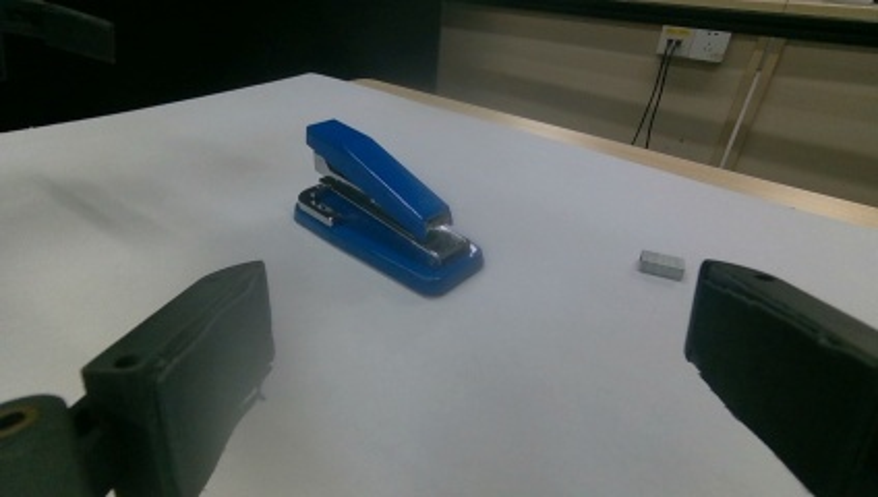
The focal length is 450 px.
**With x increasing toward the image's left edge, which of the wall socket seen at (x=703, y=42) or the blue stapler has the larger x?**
The blue stapler.

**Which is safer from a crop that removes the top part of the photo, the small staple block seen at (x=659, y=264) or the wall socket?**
The small staple block.

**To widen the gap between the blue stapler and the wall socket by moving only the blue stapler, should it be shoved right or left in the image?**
Left.

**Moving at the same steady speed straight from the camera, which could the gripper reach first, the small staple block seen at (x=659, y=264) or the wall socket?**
The small staple block.

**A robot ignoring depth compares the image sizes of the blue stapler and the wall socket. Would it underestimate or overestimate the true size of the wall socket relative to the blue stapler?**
Underestimate.

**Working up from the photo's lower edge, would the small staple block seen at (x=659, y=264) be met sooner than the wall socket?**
Yes.

